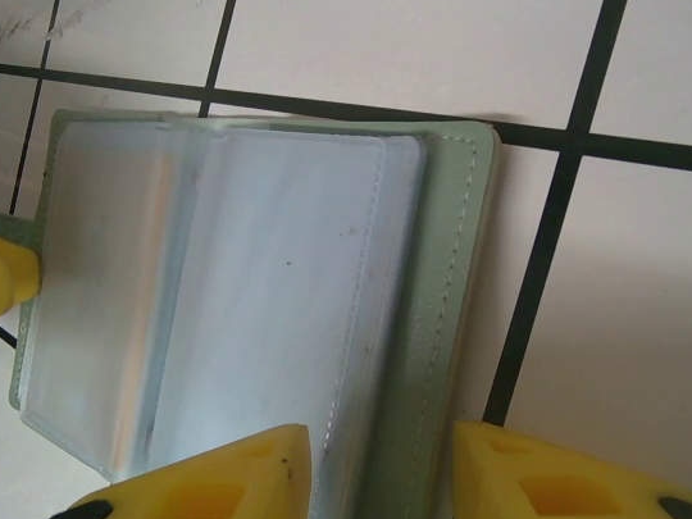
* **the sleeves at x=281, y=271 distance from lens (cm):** 11
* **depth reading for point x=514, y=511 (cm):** 6
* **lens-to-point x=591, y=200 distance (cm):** 8
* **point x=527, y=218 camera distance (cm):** 9
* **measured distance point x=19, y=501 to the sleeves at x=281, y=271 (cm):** 15
